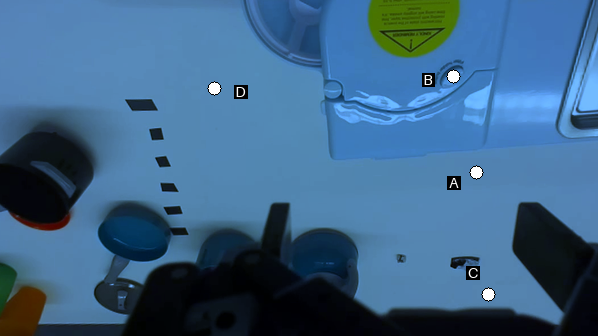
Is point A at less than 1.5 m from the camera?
yes

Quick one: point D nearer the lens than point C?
yes

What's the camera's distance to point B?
About 0.321 m from the camera.

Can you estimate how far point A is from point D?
It comes to 0.418 m.

